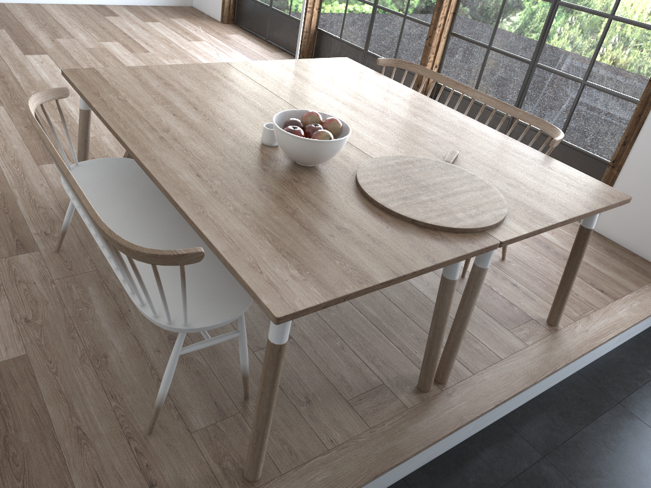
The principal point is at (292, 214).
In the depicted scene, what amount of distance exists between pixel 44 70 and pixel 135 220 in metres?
3.32

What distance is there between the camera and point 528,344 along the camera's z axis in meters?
2.68

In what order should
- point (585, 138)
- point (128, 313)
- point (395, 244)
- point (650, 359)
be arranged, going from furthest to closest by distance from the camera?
point (585, 138)
point (650, 359)
point (128, 313)
point (395, 244)

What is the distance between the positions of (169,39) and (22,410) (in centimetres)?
515

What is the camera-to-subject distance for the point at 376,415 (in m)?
2.18

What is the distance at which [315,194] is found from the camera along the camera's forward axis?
2.06m

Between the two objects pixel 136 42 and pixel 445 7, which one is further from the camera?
pixel 136 42

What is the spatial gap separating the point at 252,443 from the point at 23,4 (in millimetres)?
6696

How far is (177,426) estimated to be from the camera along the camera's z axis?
2.01m

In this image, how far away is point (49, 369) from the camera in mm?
2143

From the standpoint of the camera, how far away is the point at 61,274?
263cm

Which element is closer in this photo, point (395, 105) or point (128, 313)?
point (128, 313)

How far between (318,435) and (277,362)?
57 centimetres

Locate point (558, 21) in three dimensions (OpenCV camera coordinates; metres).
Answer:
(1.83, -1.33, 3.89)

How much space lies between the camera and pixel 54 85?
4.66m

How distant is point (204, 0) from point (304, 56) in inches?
93.1

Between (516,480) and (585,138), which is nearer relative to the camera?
(516,480)

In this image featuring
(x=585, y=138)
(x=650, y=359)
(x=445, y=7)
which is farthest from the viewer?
(x=445, y=7)

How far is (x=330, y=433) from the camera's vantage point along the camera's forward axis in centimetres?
207

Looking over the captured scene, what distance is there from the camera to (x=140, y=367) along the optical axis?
2.21 meters

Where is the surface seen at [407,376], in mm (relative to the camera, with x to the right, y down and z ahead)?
(488, 689, 2380)

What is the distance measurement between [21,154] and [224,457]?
99.6 inches

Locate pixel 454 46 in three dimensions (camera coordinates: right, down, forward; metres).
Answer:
(1.32, -1.38, 4.63)
